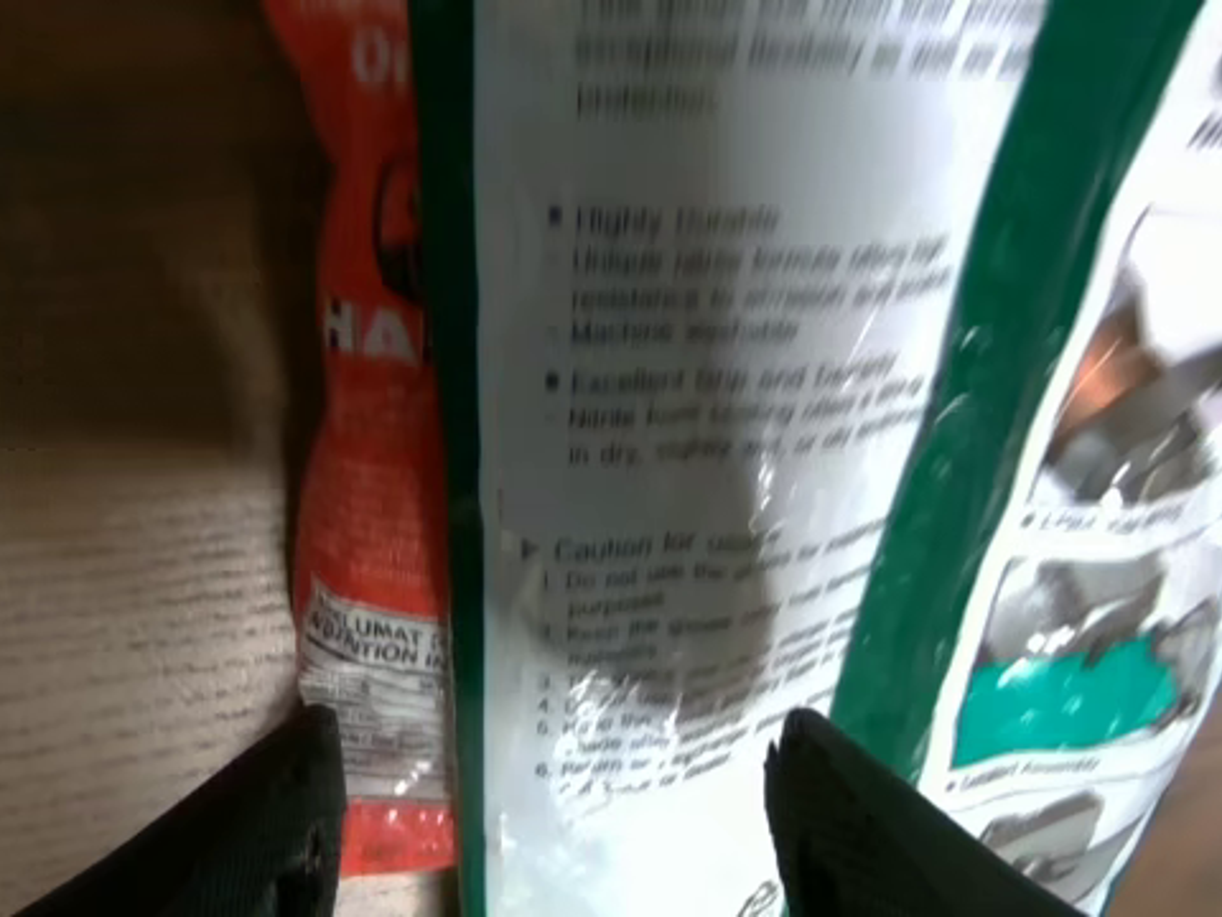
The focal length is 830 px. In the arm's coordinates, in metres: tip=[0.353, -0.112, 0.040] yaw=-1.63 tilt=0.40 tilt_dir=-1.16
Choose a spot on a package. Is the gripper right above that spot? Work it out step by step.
Package: pixel (372, 518)
Spot straight below the gripper: (499, 680)
Gap right in the picture ≈ -0.014 m
Gap up in the picture ≈ 0.023 m
Picture right, in the arm's axes = (cos(yaw), sin(yaw)) = (cos(-1.63), sin(-1.63)) = (-0.059, -0.998)
Picture up, in the arm's axes = (-sin(yaw), cos(yaw)) = (0.998, -0.059)
Move = gap right · picture right + gap up · picture up = -0.014 · (-0.059, -0.998) + 0.023 · (0.998, -0.059) = (0.024, 0.013) m
New position = tip + move = (0.353, -0.112) + (0.024, 0.013) = (0.377, -0.099) m
Length of the move = √(0.024² + 0.013²) = 0.027 m
Lined up (within 0.02 m)? 0.027 ≥ 0.02, so no
